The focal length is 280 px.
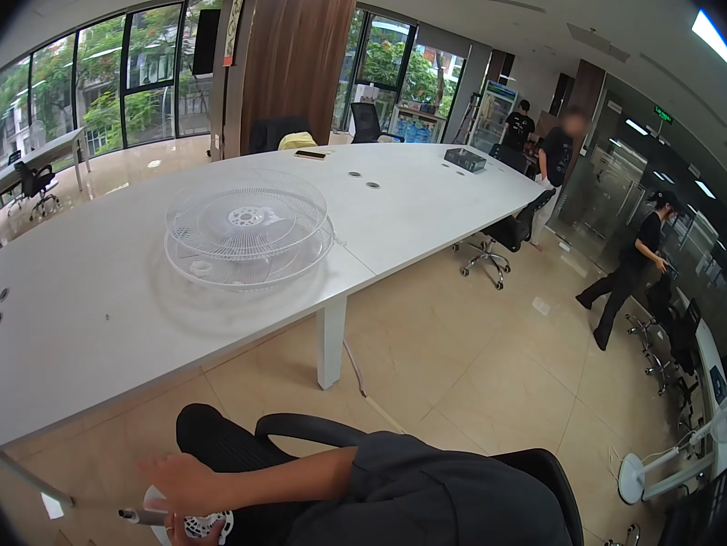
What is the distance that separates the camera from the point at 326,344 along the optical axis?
1.057 m

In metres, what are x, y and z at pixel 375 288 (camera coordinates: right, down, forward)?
(0.080, 0.098, 1.794)

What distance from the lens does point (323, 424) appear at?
23.57 inches

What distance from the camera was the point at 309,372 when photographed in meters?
1.286

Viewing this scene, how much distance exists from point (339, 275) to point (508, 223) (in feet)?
5.247

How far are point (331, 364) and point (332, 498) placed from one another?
87.5cm

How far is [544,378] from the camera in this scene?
59.69 inches

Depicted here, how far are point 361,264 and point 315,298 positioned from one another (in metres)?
0.183

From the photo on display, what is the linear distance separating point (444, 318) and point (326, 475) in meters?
1.646

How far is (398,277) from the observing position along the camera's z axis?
76.91 inches

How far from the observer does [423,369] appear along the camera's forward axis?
146.2 centimetres

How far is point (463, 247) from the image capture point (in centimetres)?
249.4

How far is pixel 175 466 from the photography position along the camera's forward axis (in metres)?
0.238

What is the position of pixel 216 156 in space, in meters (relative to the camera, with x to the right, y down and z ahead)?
(-1.520, -1.209, 2.432)

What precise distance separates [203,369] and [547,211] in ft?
11.975

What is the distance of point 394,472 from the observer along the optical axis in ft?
0.829

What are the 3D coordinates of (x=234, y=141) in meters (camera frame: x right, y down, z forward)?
(-1.133, -1.159, 2.073)
